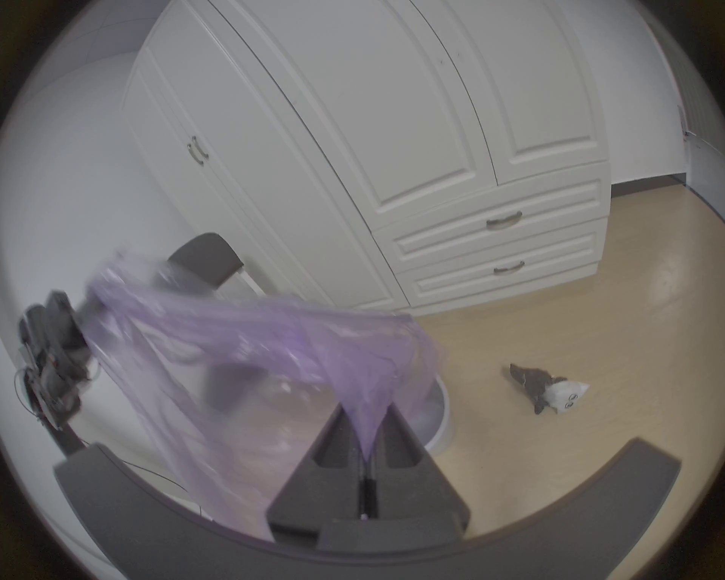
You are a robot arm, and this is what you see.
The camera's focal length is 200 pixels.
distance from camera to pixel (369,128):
40 cm.
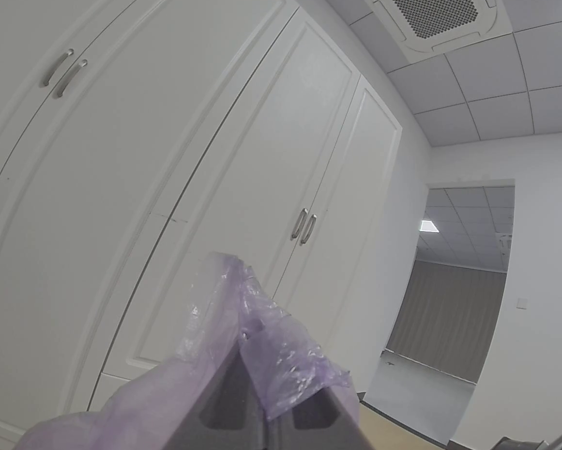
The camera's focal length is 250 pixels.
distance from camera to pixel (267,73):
70 cm.
